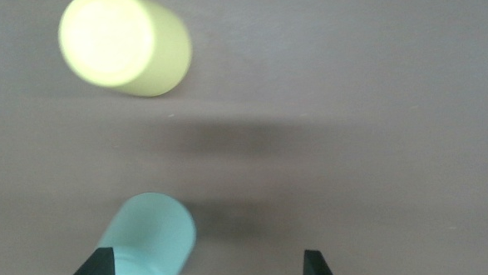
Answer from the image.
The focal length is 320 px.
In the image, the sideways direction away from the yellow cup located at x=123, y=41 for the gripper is right.
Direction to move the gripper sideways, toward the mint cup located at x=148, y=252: left.
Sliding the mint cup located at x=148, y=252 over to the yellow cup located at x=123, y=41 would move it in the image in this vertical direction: up.
